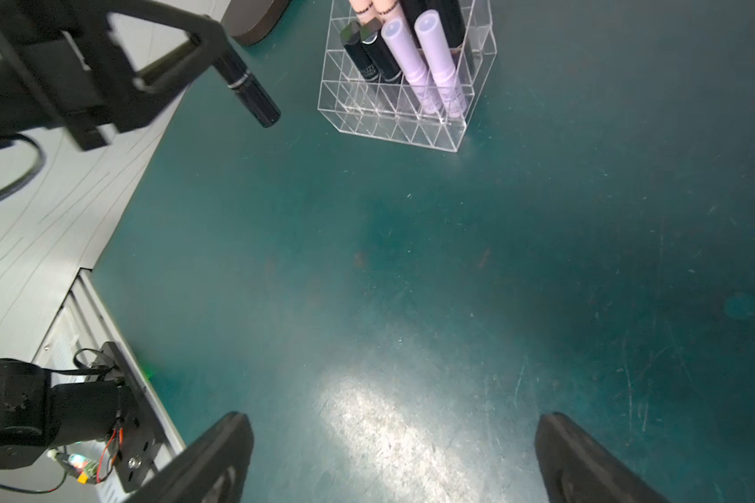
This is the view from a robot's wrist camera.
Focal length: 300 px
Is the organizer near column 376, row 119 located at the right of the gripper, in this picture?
nope

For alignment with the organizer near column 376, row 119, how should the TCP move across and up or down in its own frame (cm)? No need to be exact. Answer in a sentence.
In the tool frame, pointing the fingers straight at the organizer near column 376, row 119 calls for a shift of 1 centimeter to the left and 7 centimeters up.

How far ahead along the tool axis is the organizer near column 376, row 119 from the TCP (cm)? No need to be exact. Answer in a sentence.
The approach depth from the fingertips to the organizer near column 376, row 119 is about 29 centimeters.

